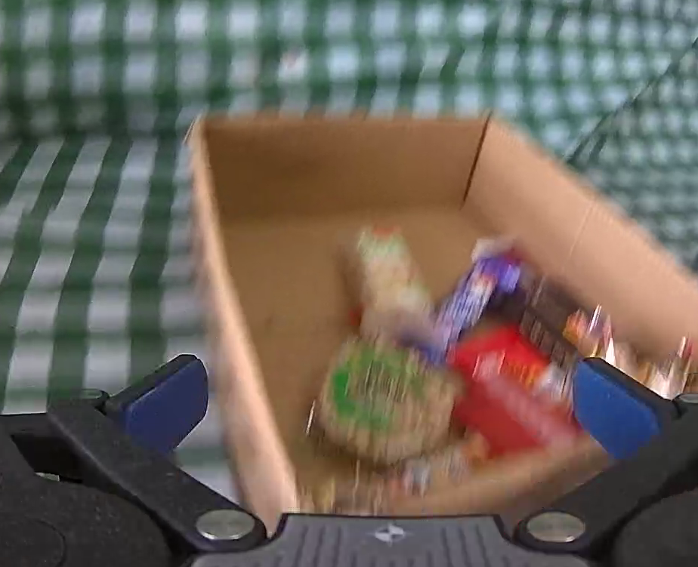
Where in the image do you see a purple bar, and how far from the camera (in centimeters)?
(477, 300), 41.8 centimeters

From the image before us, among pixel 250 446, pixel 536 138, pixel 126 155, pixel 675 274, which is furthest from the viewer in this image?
pixel 536 138

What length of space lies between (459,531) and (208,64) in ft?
2.050

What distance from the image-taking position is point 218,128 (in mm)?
429

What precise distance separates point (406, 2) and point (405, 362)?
20.00 inches

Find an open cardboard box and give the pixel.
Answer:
(227, 266)

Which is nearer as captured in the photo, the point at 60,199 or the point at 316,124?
the point at 316,124

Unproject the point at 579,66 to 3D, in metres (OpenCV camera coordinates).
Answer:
(0.347, -0.325, 0.753)

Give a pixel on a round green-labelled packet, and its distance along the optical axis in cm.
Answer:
(382,398), 32.7 cm

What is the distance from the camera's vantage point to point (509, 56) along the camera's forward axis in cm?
71.9

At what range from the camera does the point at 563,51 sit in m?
0.741

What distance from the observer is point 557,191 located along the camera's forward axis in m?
0.439

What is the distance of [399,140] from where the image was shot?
1.616 ft

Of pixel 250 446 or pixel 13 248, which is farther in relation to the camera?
pixel 13 248

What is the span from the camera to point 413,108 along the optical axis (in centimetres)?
70.6

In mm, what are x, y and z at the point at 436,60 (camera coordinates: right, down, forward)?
(111, -289, 685)

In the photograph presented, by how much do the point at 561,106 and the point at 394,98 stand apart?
258mm

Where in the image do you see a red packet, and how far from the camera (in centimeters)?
[511,390], 34.6 centimeters

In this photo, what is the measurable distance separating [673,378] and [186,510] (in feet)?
1.106

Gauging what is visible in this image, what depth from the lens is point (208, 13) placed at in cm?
58.0

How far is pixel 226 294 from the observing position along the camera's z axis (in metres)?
0.275
